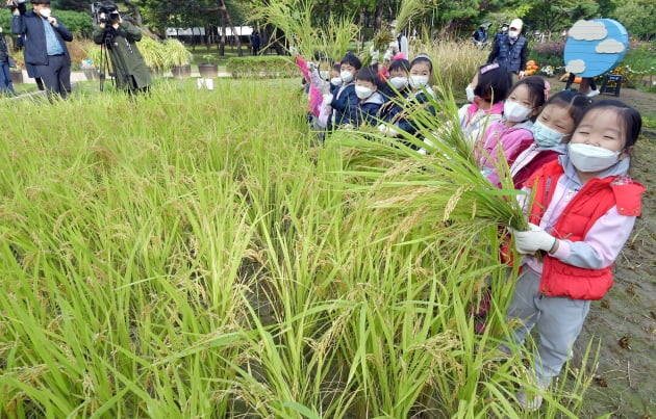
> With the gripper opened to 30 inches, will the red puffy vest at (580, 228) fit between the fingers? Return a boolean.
true
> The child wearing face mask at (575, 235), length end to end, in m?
It's about 1.004 metres long.
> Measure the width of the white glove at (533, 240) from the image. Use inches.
I'd put it at 3.4 inches.
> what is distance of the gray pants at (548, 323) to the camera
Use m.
Maybe 1.482 metres.
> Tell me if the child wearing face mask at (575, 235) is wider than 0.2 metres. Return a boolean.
true
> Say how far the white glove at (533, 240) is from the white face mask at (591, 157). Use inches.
Approximately 12.3 inches.
